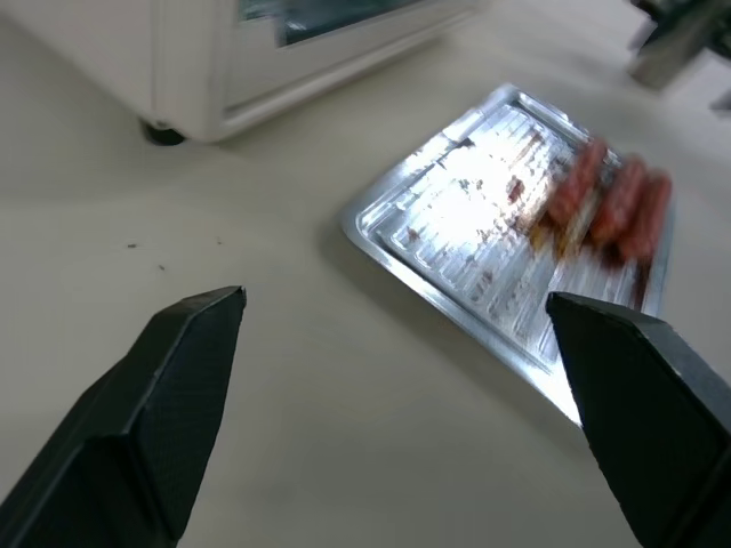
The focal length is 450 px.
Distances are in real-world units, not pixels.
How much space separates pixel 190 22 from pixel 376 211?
9.4cm

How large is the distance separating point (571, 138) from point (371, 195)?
0.546 feet

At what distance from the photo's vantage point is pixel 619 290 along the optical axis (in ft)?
0.695

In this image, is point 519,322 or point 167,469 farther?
point 519,322

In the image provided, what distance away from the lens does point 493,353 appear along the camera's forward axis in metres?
0.163

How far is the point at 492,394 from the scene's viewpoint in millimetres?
154

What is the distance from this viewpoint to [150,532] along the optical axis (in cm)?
6.3

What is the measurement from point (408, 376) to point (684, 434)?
94mm

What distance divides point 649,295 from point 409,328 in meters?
0.131

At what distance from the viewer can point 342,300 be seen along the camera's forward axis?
6.26 inches

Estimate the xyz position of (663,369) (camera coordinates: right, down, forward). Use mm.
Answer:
(43, 14, 65)

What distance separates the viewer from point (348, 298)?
0.160 metres

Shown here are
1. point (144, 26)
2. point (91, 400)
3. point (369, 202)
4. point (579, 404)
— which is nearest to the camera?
point (91, 400)

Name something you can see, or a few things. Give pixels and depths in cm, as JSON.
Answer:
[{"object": "tray", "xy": [480, 224], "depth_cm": 21.2}]

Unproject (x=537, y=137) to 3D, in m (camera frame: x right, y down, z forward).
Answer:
(0.107, -0.086, 0.278)

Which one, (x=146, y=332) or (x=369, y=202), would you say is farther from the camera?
(x=369, y=202)

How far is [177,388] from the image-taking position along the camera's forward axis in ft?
0.218

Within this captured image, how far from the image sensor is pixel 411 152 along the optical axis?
0.225 m
